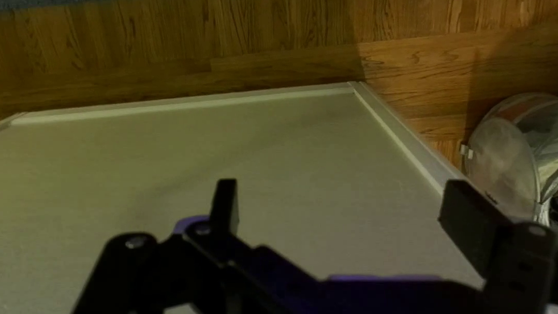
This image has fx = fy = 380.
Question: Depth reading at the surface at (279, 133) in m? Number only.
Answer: 1.03

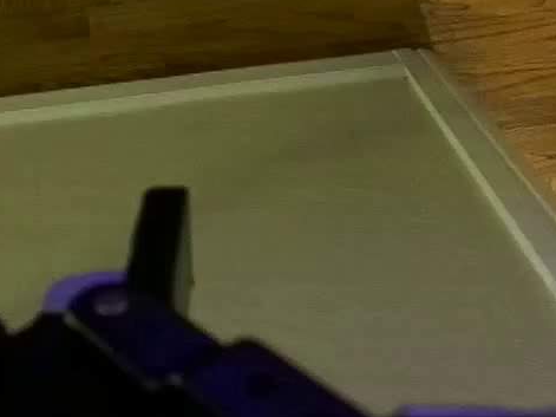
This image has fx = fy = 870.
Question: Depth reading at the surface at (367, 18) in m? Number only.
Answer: 1.50

